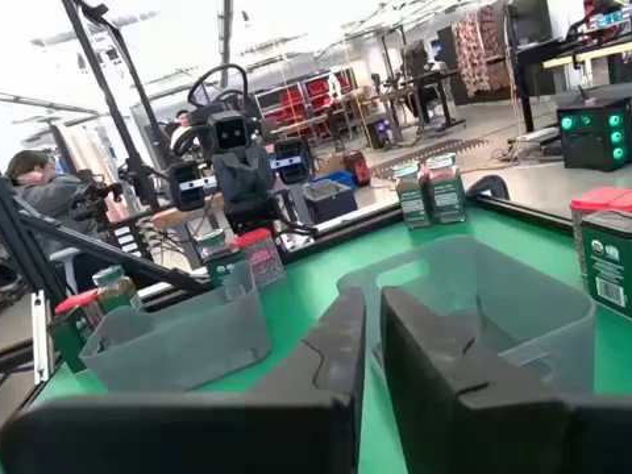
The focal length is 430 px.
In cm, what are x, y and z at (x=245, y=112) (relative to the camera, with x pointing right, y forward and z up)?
(-9.7, 59.5, 17.3)

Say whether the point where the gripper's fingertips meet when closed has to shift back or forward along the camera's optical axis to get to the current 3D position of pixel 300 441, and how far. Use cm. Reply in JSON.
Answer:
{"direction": "back", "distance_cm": 7.5}

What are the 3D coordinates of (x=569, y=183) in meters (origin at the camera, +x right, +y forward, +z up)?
(1.781, 2.932, 0.374)

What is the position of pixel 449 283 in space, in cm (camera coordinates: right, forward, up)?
(13.7, 43.4, -4.8)

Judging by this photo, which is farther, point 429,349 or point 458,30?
point 458,30

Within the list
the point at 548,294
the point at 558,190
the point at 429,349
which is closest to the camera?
the point at 429,349

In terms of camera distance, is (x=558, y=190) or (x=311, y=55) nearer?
(x=558, y=190)

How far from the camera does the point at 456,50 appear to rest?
4305 millimetres

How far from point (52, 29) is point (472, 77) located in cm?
379.4

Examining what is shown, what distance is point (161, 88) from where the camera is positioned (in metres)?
3.861

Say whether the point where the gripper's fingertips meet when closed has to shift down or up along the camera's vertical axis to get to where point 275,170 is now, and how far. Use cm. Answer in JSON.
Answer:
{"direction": "up", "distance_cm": 12.0}

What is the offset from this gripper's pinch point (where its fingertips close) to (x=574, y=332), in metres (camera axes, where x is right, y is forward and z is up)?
(0.142, 0.140, -0.038)

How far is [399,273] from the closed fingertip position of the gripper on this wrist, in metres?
0.327

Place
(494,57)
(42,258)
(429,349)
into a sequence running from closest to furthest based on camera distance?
(429,349), (42,258), (494,57)

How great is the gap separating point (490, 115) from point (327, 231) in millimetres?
4467

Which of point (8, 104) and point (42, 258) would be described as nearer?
point (42, 258)

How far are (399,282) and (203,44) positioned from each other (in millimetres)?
3971

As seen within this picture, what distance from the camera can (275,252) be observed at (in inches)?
27.76

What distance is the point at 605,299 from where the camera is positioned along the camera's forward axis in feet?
1.214

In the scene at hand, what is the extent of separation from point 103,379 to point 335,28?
439.8cm

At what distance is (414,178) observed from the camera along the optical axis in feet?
2.271

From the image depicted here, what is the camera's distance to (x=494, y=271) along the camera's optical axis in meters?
0.381

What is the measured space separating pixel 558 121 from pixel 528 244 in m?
3.306

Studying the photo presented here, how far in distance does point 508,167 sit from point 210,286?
348.2 centimetres

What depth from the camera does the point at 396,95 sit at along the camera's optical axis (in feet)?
14.561

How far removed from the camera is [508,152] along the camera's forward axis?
3724 mm

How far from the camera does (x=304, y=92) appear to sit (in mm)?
4273
